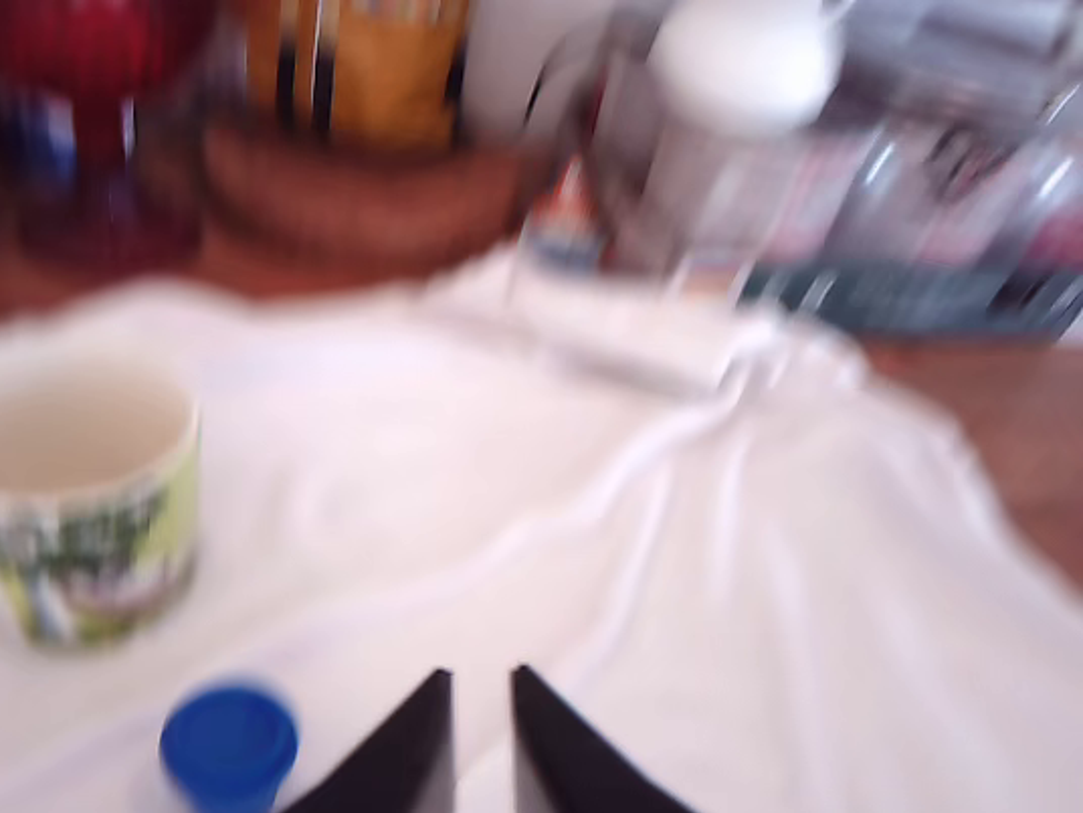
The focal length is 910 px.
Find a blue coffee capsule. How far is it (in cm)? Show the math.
Position in the image: (227, 753)
Opposite edges: (181, 791), (290, 714)
Apparent size = sqrt((290 - 181)**2 + (791 - 714)**2) = 133 px
Physical size ~ 3.5 cm
Depth = focal length * physical size / apparent size = 910 * 3.5 / 133 = 23.9 cm
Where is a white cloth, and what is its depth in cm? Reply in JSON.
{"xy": [700, 605], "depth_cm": 36.0}
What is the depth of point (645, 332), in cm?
47.2
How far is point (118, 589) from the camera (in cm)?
29.7
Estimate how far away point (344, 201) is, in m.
0.528
